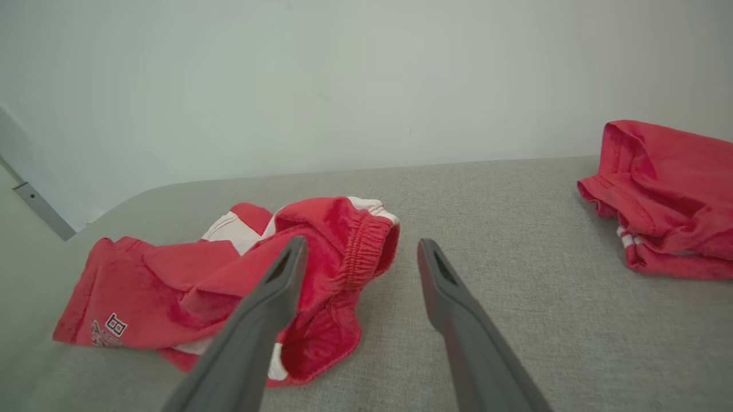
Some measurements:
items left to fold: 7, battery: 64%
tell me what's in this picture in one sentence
two crumpled red pieces of clothing with some white parts lie on a grey surface in front of a pale wall, with two dark gripper fingers reaching in from the bottom.

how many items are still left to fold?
7 items

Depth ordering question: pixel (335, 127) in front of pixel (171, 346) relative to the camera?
Nope

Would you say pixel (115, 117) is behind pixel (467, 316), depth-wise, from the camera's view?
Yep

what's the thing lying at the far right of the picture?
a crumpled red garment

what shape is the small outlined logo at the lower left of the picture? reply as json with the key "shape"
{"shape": "diamond"}

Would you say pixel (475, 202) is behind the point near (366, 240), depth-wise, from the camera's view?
Yep

